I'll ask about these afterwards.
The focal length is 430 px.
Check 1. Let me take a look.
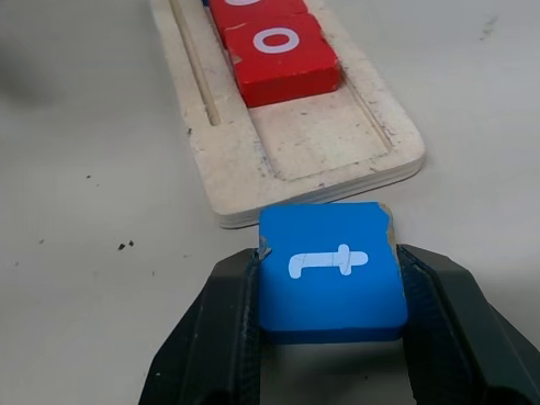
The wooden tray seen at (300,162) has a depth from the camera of 11.6 cm.
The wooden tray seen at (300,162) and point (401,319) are 5.0 cm apart.
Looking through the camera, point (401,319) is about 8.2 cm away.
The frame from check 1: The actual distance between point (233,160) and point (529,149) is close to 7.9 cm.
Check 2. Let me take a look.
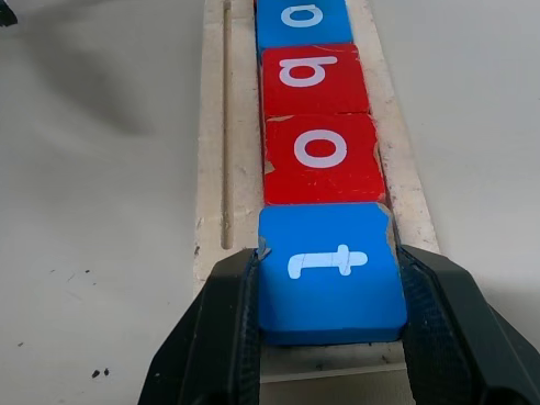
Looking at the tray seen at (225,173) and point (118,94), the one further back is point (118,94).
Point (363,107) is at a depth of 11.9 cm.
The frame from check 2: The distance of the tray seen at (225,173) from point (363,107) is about 4.2 cm.
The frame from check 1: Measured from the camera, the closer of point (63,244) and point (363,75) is point (63,244).
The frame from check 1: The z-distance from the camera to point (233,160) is 11.9 cm.
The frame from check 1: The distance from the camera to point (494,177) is 10.9 cm.
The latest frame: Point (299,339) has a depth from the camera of 8.4 cm.
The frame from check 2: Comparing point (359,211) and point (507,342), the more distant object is point (359,211).
